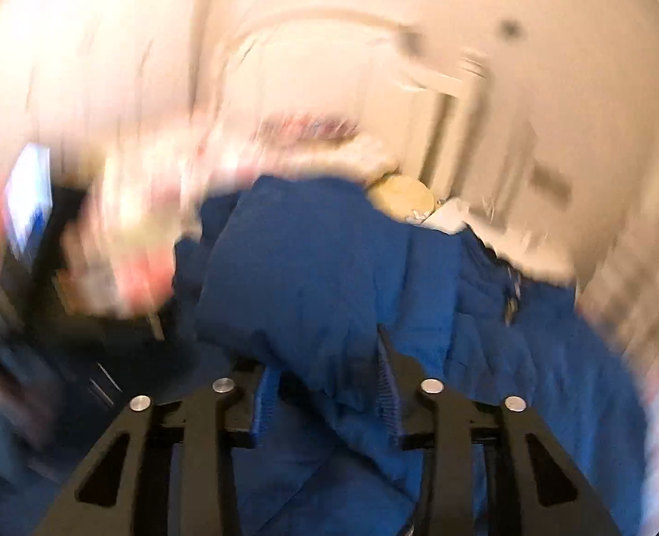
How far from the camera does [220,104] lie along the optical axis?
1.489 m

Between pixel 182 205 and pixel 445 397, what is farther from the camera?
pixel 182 205

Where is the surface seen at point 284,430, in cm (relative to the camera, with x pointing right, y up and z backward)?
(-2.6, -9.5, -14.5)

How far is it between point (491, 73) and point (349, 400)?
1068 mm

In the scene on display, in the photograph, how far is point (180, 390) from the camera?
155 millimetres

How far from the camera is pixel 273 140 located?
32.23 inches

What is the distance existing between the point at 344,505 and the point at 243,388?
100 mm

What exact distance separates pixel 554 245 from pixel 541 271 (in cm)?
27.1

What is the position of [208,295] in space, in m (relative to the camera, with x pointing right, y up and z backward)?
(-0.050, -0.011, -0.109)

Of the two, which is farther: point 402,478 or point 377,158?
point 377,158

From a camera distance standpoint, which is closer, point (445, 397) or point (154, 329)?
point (445, 397)

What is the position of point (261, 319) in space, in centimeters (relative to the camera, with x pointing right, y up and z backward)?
(-2.6, -2.0, -10.6)

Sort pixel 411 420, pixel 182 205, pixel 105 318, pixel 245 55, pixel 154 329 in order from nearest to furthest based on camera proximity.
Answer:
pixel 411 420 < pixel 105 318 < pixel 154 329 < pixel 182 205 < pixel 245 55

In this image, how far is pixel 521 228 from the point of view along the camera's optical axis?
825 millimetres

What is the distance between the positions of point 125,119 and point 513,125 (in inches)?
87.22

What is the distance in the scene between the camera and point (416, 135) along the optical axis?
935 mm

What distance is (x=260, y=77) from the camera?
4.001 ft

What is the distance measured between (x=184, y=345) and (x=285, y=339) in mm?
120

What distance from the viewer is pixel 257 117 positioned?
1.357 meters

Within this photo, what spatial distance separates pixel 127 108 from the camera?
133.9 cm

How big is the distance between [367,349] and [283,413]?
3.13 inches

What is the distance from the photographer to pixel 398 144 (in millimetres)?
998

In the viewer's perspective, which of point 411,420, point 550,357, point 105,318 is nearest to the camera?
point 411,420
